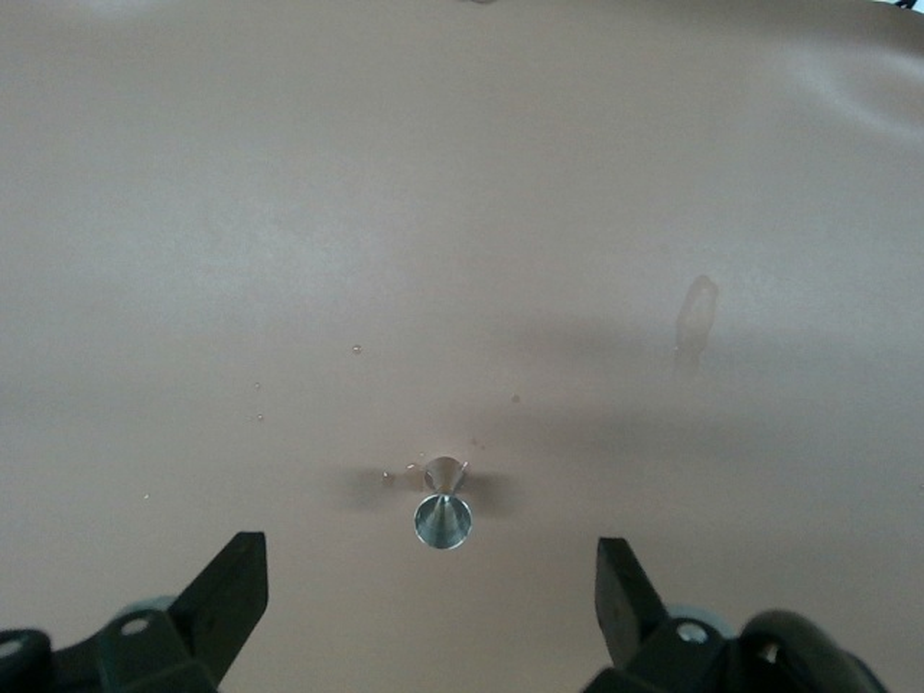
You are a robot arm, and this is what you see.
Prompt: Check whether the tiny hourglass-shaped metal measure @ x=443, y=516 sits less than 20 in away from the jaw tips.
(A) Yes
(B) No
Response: A

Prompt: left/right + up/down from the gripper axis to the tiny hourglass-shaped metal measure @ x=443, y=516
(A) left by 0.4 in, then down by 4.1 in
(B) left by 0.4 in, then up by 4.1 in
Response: A

